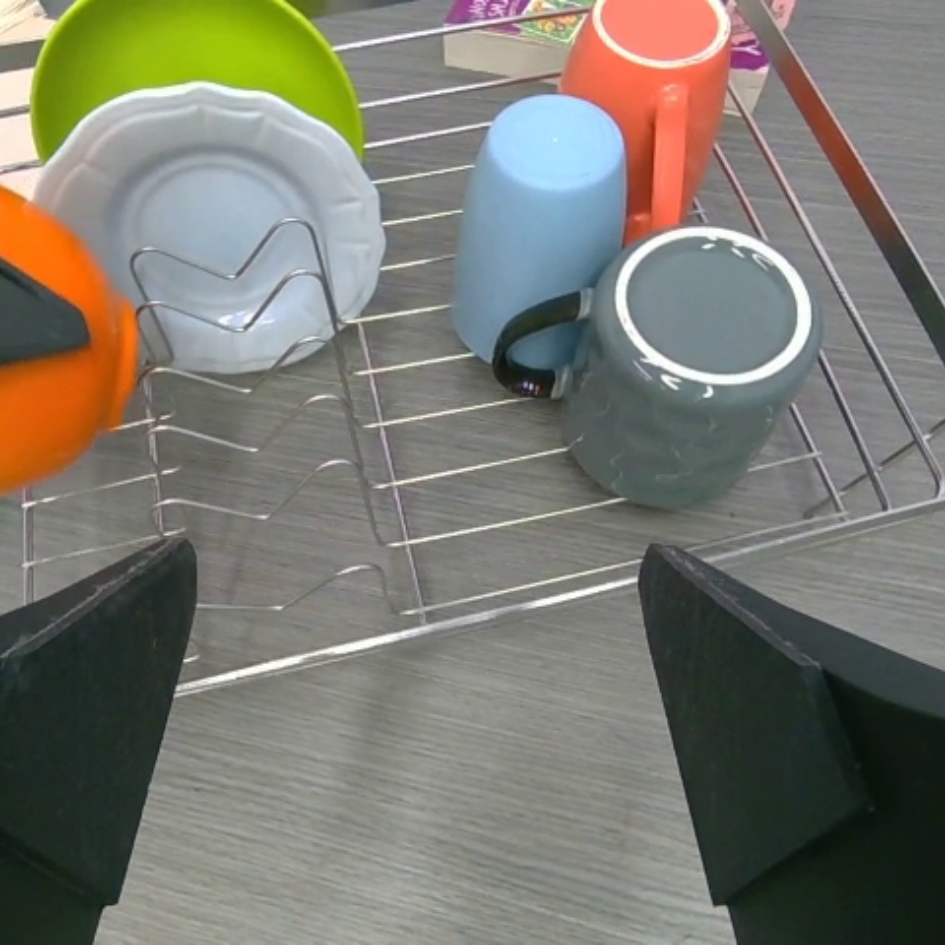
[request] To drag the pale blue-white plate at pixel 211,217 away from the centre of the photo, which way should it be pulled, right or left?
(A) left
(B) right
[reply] A
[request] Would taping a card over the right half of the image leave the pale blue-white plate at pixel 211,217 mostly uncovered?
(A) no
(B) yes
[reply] B
